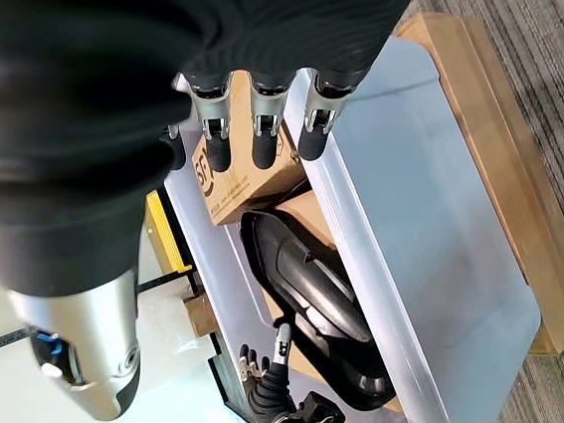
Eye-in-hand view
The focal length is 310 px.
range to the surface at (x=77, y=9): 4 centimetres
lens-to-surface at (x=325, y=206) distance: 24 centimetres
the surface at (x=527, y=386) z distance from camera: 56 centimetres
